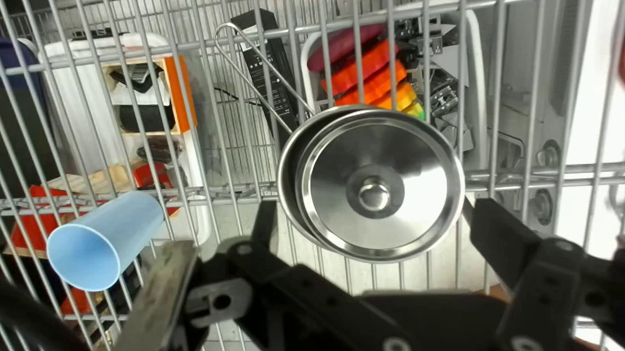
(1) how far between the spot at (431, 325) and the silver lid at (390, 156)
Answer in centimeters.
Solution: 14.3 centimetres.
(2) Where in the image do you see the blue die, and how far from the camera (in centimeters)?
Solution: No blue die in view.
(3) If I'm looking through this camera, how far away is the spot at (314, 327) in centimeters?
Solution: 8.1 centimetres.
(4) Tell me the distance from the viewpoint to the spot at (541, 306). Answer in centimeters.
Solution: 8.4 centimetres.
